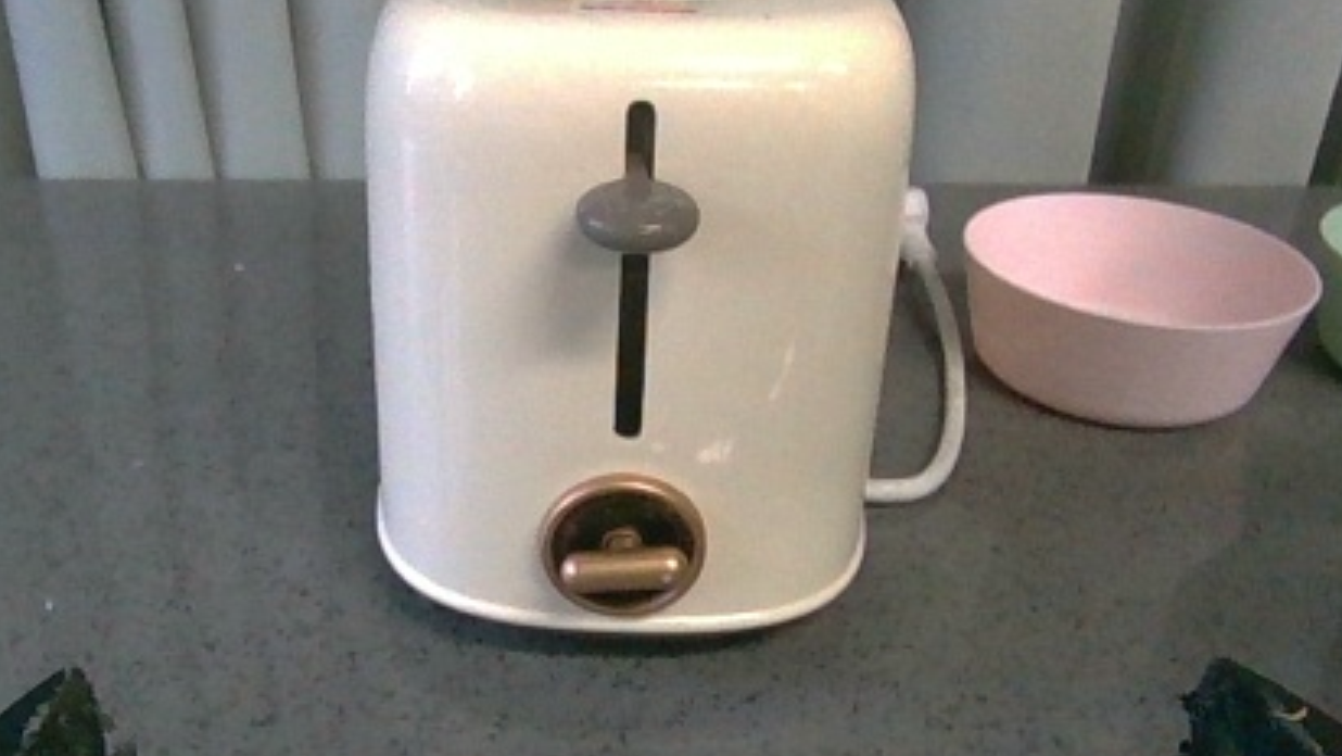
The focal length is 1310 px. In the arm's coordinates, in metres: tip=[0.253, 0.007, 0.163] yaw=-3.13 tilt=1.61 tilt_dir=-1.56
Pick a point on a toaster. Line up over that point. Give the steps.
Toaster: pixel (633, 177)
Where the gripper would land: below the picture
Error right in the picture ≈ 0.017 m
Error up in the picture ≈ 0.175 m
Picture right, in the arm's axes = (cos(yaw), sin(yaw)) = (cos(-3.13), sin(-3.13)) = (-1.000, -0.012)
Picture up, in the arm's axes = (-sin(yaw), cos(yaw)) = (0.012, -1.000)
Move = error right × picture right + error up × picture up = 0.017 × (-1.000, -0.012) + 0.175 × (0.012, -1.000) = (-0.015, -0.175) m
Target = tip + move = (0.253, 0.007) + (-0.015, -0.175) = (0.238, -0.168) m
Length of the move = √((-0.015)² + (-0.175)²) = 0.176 m
Lined up already (within 0.02 m)? 0.176 ≥ 0.02, so no
